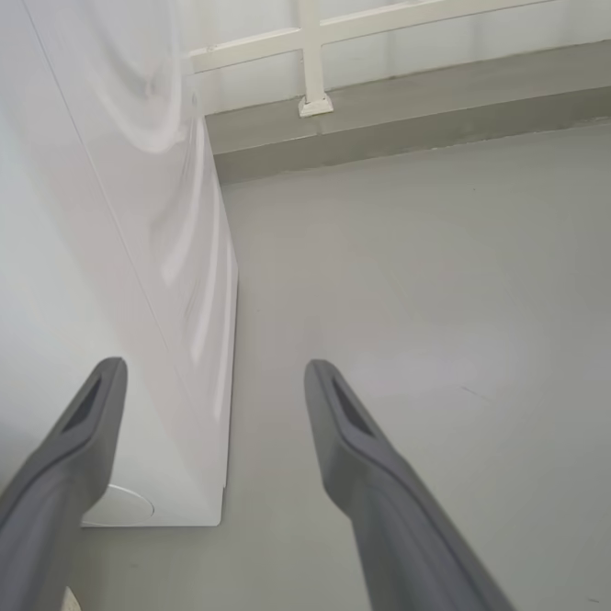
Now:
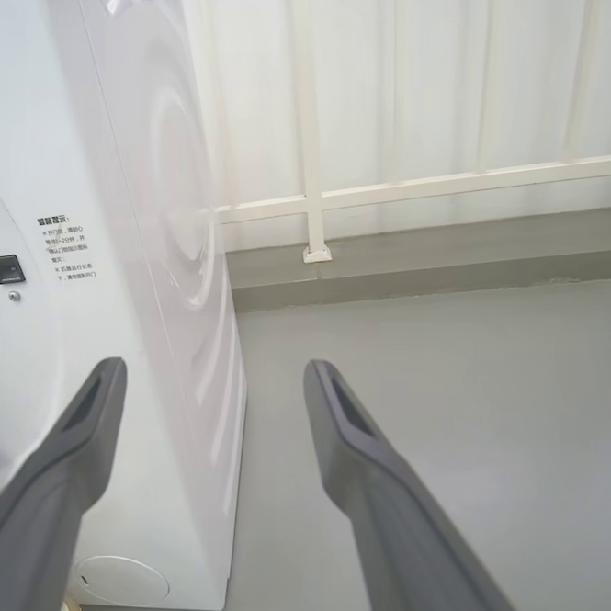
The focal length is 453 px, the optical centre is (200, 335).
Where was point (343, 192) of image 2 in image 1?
[345, 18]
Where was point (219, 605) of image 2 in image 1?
[214, 519]
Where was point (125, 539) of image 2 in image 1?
hidden
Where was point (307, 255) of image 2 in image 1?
[303, 107]
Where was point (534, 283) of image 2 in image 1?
[573, 124]
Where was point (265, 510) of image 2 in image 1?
[265, 408]
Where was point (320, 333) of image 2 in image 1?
[320, 201]
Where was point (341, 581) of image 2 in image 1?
hidden
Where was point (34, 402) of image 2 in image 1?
out of view
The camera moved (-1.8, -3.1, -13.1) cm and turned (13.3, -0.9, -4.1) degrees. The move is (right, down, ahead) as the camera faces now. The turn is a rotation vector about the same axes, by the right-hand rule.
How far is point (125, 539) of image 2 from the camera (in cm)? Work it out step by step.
Match in image 1: hidden, so can't triangulate
Depth by eye: about 46.7 cm
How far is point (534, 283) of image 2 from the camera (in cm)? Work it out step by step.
Match in image 1: (573, 124)
Lens distortion: too large to triangulate
Depth by eye: about 102.3 cm
